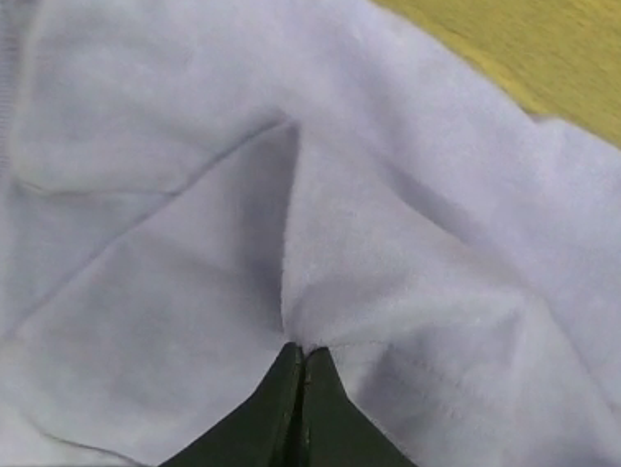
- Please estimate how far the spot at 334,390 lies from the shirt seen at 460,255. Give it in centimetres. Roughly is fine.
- approx. 7 cm
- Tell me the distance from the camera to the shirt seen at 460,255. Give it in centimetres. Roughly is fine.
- approx. 17 cm
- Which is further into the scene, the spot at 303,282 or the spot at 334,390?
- the spot at 303,282
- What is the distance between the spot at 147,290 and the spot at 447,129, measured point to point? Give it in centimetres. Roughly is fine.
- approx. 9 cm
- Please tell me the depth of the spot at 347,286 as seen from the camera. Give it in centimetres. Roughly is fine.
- approx. 16 cm
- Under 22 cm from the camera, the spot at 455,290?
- yes
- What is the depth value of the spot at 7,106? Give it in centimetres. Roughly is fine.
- approx. 16 cm
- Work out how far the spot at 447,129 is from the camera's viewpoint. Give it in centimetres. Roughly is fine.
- approx. 18 cm
